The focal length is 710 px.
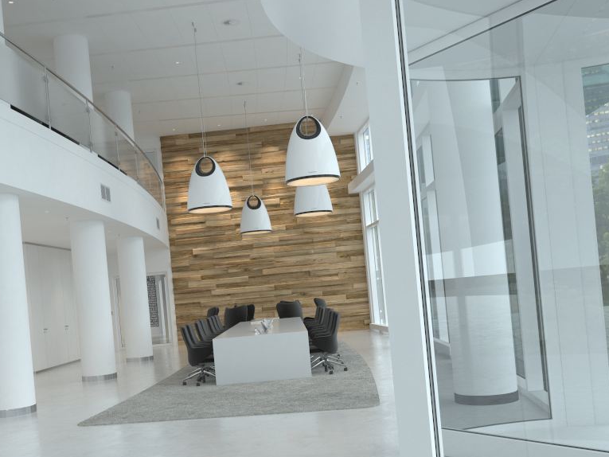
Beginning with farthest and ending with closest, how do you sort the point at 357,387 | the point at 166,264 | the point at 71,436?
the point at 166,264 → the point at 357,387 → the point at 71,436

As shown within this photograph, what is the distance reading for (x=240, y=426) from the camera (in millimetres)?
7287

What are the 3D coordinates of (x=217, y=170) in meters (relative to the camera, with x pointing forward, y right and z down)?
(13.57, -1.66, -1.10)

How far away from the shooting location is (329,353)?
37.1 ft

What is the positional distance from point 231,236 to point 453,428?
1999cm

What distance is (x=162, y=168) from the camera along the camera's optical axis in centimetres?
2264

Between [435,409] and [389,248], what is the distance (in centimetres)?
64

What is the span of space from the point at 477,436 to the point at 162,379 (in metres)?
10.7

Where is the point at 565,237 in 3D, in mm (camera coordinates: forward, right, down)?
(2346, 846, 33)

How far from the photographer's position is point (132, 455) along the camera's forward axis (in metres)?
6.28

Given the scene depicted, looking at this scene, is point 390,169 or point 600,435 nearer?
point 600,435

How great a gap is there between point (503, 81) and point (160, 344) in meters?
20.9

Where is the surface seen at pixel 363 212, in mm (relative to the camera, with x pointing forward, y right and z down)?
(22170, 1818, -490)

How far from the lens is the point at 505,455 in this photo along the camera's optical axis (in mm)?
2440

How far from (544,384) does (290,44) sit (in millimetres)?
14089

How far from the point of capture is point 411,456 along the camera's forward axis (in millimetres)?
2701

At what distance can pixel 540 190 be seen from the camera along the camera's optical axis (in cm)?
239

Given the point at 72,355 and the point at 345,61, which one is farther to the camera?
the point at 72,355

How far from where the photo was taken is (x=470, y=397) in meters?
2.53

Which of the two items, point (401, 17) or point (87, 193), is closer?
point (401, 17)

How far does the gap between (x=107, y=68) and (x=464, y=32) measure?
47.5ft

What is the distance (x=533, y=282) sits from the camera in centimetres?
240

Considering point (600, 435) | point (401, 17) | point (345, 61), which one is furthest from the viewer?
point (345, 61)
